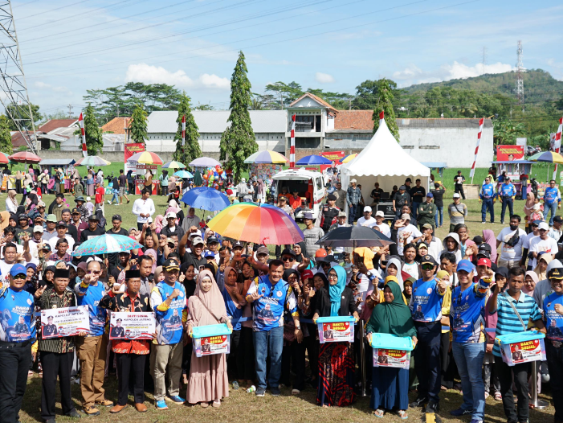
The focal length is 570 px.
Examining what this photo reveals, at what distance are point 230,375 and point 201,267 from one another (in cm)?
161

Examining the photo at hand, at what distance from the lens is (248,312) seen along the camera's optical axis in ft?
24.9

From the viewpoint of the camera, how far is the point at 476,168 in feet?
186

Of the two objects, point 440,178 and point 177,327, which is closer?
point 177,327

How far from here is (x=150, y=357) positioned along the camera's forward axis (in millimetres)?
7310

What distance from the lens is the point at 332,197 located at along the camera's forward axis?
15966 mm

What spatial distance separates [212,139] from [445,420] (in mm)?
65666

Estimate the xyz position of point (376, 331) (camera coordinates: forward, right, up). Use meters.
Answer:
(6.78, 1.10, -1.40)

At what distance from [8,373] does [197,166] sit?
26180 mm

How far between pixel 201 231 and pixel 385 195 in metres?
10.7

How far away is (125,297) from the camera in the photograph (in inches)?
267

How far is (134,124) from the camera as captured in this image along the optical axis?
66594 mm

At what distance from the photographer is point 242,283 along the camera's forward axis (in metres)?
7.63

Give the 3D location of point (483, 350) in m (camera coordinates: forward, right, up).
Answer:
(6.48, 2.23, -1.53)

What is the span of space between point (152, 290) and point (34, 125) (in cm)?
4015

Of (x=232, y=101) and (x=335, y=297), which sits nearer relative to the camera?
(x=335, y=297)

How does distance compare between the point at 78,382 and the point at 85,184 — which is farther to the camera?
the point at 85,184

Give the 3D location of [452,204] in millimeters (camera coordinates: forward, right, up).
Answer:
(13861, 4092, 169)

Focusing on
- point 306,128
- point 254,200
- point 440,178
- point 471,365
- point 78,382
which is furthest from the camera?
point 306,128

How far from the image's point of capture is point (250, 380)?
7.91 meters

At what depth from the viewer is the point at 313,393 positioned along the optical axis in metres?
7.61

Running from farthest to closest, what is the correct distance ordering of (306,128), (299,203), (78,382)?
1. (306,128)
2. (299,203)
3. (78,382)

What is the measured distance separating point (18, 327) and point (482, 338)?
4996 mm
